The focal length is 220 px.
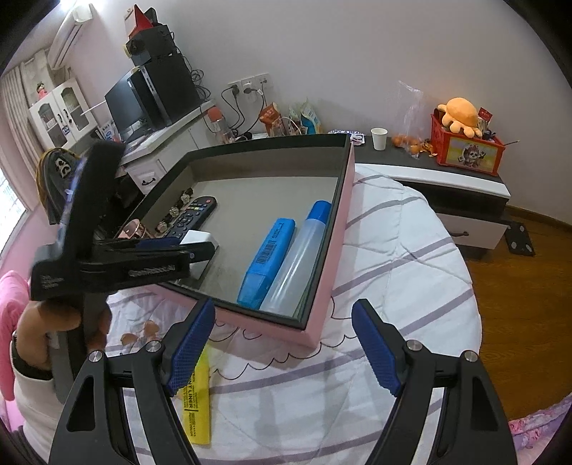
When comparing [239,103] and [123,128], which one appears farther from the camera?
[123,128]

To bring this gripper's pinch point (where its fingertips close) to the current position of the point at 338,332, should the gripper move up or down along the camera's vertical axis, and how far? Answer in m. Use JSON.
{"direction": "down", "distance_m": 0.031}

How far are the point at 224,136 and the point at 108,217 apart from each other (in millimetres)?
908

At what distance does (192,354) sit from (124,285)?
6.6cm

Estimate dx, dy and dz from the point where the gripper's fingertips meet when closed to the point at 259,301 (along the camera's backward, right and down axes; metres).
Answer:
(-0.051, -0.020, 0.011)

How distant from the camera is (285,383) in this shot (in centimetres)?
14.3

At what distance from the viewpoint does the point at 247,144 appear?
30.0 centimetres

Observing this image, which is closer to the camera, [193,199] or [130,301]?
[130,301]

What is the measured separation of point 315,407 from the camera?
0.12 m

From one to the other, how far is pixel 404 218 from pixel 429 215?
3.1 cm

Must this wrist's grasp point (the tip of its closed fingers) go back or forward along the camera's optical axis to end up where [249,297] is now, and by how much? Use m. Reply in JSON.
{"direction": "forward", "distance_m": 0.051}

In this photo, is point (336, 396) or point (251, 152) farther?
point (251, 152)

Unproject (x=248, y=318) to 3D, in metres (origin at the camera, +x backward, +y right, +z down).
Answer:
(-0.138, -0.022, 0.048)

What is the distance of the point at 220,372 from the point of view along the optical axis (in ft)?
0.52

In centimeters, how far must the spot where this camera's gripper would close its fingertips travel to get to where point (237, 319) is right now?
4.6

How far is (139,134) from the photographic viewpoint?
42.42 inches

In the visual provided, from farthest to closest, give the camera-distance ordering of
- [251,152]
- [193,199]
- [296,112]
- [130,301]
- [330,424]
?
[296,112], [193,199], [251,152], [130,301], [330,424]

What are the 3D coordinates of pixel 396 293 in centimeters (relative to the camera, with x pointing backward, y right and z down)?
(-16.3, 9.5, 4.0)

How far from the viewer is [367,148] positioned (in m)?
0.86

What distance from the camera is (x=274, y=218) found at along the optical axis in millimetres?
255

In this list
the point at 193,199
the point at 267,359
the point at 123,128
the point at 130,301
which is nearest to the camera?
the point at 267,359

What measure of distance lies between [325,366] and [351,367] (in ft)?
0.06

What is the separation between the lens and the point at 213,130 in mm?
1031

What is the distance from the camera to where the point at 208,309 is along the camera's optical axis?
10.5 cm

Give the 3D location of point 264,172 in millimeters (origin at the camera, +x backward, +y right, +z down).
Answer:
(-319, -28, -108)

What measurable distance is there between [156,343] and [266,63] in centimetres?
116.5

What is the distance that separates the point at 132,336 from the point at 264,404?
0.470ft
